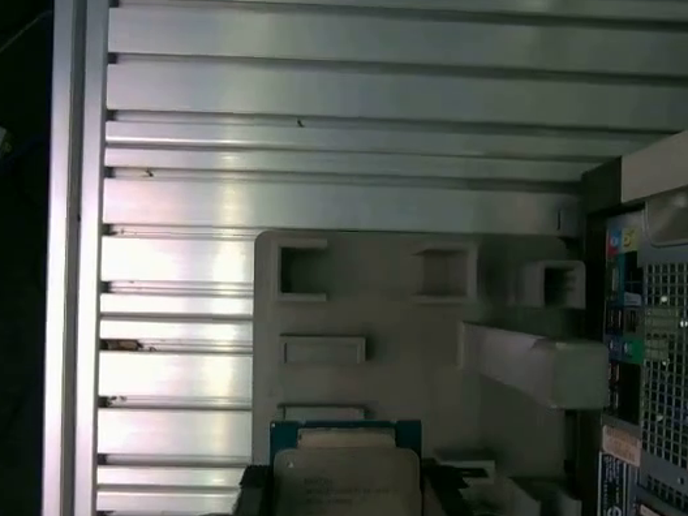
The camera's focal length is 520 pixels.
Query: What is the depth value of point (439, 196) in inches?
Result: around 14.2 in
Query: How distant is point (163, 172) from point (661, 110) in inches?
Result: around 13.7 in
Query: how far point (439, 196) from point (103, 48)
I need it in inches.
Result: around 9.8 in
